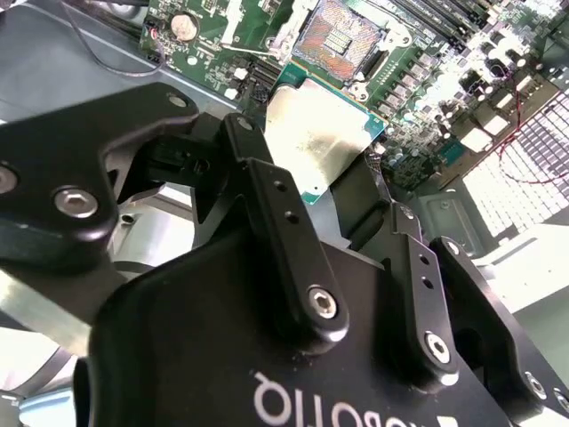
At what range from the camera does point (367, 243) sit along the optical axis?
0.412 ft

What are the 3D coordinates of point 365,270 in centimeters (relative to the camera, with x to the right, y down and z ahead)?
(2.3, 1.6, 9.6)

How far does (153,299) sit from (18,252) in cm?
2.4

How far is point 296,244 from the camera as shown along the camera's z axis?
3.05 inches

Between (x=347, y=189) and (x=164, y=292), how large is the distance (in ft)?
0.367

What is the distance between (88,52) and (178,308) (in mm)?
272

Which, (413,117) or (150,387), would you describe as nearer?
(150,387)

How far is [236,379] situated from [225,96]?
11.48 inches

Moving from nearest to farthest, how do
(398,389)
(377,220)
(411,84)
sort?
(398,389), (377,220), (411,84)

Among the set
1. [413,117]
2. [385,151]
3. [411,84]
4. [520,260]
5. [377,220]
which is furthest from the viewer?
[385,151]

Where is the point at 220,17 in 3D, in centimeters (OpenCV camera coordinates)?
(-4.8, -15.1, 27.2)

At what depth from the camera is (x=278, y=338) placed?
6.7cm

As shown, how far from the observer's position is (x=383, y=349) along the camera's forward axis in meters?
0.078

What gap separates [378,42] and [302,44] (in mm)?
60

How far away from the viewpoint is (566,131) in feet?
0.885

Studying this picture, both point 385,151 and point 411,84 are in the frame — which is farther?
point 385,151

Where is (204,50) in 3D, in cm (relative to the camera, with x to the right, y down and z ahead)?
(-6.5, -13.3, 28.9)

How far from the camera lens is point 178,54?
291 mm

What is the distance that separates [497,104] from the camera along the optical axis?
0.303 m

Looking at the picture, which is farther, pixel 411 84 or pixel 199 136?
pixel 411 84

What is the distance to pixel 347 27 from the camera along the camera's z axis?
273 millimetres

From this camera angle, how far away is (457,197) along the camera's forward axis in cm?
32.7

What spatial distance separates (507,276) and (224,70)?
0.281 m
